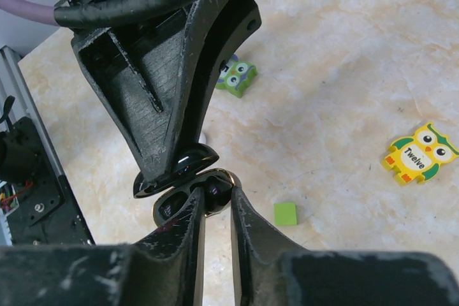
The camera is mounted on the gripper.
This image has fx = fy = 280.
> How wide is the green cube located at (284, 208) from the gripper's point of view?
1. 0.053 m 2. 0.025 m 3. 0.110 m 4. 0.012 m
2.
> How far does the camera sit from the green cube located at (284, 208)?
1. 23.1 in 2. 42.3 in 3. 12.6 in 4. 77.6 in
3.
